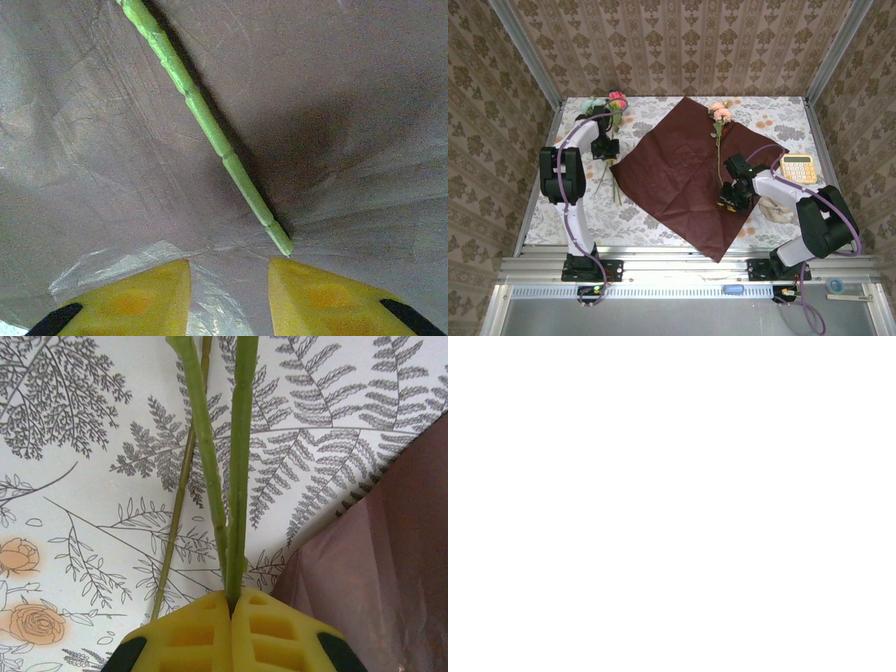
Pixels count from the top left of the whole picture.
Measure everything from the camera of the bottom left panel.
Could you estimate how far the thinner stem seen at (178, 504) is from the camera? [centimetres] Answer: 11.7 centimetres
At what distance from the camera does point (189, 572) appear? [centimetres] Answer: 12.9 centimetres
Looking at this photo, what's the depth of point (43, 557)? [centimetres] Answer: 12.5 centimetres
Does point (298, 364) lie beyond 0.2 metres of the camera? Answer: No
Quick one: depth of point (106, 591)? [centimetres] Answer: 13.2 centimetres
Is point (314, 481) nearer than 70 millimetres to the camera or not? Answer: No
